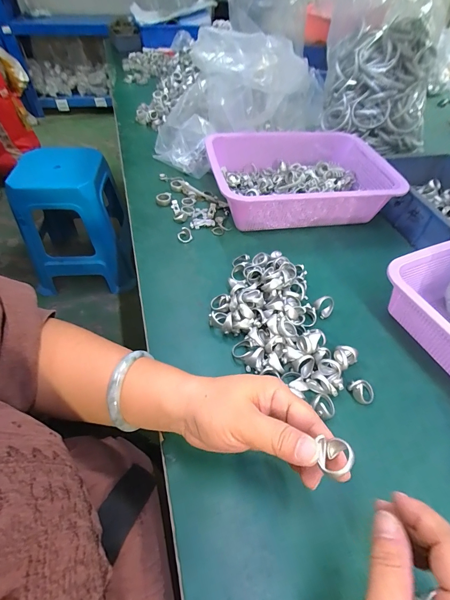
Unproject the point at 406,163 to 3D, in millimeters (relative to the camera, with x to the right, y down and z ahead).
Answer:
(345, -259, 578)

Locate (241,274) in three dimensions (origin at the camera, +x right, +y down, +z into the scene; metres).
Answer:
(0.024, -0.038, 0.444)

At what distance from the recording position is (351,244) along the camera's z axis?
19.98 inches

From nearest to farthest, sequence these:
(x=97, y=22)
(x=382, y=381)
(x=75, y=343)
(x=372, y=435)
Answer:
(x=75, y=343) < (x=372, y=435) < (x=382, y=381) < (x=97, y=22)

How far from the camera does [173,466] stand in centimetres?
27.6

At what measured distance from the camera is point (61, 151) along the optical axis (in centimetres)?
115.1

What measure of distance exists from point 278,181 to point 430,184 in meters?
0.301

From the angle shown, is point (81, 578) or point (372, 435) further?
point (372, 435)

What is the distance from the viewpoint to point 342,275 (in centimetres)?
45.2

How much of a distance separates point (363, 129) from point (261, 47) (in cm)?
27.1

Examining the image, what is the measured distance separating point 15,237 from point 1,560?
1.775 meters

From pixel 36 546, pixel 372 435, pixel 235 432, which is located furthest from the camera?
pixel 372 435

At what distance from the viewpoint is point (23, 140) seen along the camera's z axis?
1.657m

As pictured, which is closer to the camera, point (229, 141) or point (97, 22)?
point (229, 141)

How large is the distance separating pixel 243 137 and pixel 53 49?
2447 millimetres

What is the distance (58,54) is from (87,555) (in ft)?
9.371

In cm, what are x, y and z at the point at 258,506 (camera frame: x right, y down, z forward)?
(2.9, 17.8, 26.3)

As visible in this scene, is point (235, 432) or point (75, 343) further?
point (75, 343)

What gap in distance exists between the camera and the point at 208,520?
0.824 feet

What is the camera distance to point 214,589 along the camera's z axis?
0.224 meters

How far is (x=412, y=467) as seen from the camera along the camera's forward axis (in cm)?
28.7

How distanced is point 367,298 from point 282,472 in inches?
10.39

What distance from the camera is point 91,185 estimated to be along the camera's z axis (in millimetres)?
1038
